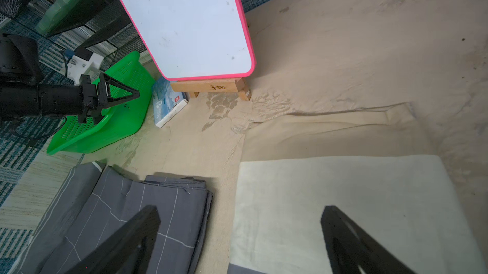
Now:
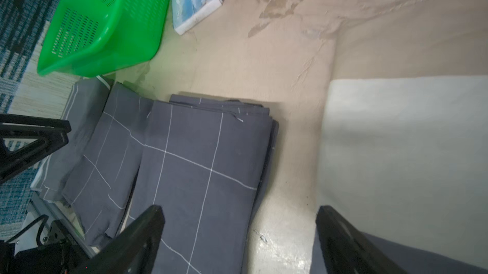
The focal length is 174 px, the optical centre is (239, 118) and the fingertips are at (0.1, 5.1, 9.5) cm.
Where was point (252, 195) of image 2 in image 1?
[190, 253]
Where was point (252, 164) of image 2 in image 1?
[191, 227]
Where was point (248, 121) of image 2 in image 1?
[192, 193]
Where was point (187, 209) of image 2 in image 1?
out of view
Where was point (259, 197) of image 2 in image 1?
[196, 254]
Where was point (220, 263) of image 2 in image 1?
out of view
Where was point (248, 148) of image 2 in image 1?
[190, 214]
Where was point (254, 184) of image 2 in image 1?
[191, 243]
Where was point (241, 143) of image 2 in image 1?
[187, 211]
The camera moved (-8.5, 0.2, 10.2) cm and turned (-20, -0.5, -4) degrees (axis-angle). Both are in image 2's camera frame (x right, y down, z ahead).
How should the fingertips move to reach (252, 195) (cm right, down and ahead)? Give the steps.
Same point in image 1: (190, 253)
Lens distortion: small
With the camera's turn undone = (190, 253) rotated by (20, 0.5, 4) degrees = (194, 171)
Shift in x = 194 - 252 = -58 px
Pixels from centre = 194 - 239 = -45 px
Depth = (focal length · move right - pixels from centre · move ahead) / shift = (174 · (-8.5) - (-45) · 10.2) / (-58) = (-1479 - (-459)) / (-58) = -1020 / (-58) = 17.6 cm
Right of the camera ≈ 1.3 cm
Down from the camera ≈ 7.3 cm
Offset = (right, down, depth) - fingertips = (1.3, 7.3, 17.6) - (0.1, 5.1, 9.5) = (1.2, 2.2, 8.1) cm
Between the fingers? no
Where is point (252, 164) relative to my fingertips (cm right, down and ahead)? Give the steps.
Same point in image 1: (191, 227)
Lens distortion: small
With the camera's turn undone = (191, 227) rotated by (20, 0.5, 4) degrees = (194, 152)
Shift in x = 194 - 252 = -58 px
Pixels from centre = 194 - 239 = -45 px
Depth = (focal length · move right - pixels from centre · move ahead) / shift = (174 · (-8.5) - (-45) · 10.2) / (-58) = (-1479 - (-459)) / (-58) = -1020 / (-58) = 17.6 cm
Right of the camera ≈ 1.3 cm
Down from the camera ≈ 4.4 cm
Offset = (right, down, depth) - fingertips = (1.3, 4.4, 17.6) - (0.1, 5.1, 9.5) = (1.2, -0.7, 8.1) cm
Between the fingers? no
